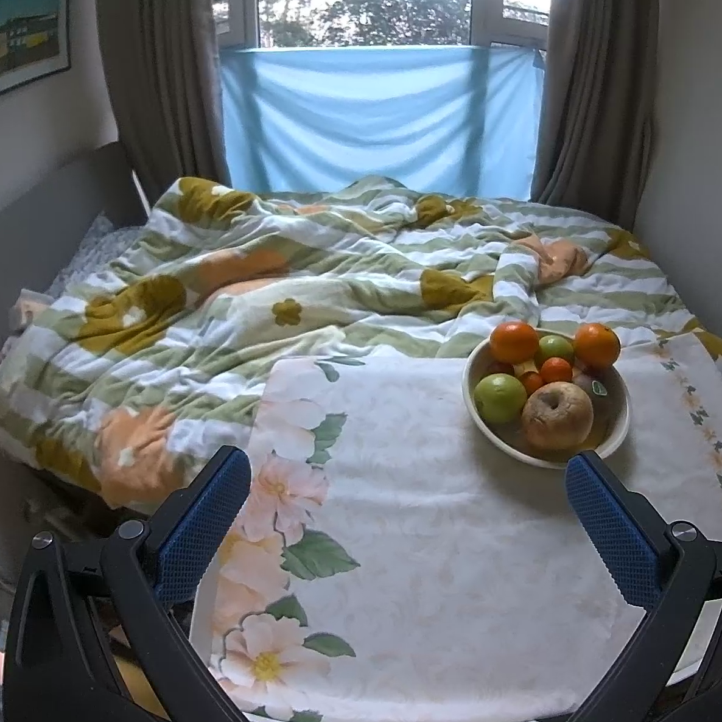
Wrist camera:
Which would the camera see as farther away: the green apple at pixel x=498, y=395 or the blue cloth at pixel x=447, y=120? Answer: The blue cloth.
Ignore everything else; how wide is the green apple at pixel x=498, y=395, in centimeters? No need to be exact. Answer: 5 centimeters.
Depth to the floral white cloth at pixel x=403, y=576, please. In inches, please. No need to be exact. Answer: 11 inches.
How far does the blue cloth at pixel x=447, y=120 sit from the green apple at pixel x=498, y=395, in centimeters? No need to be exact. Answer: 135 centimeters.
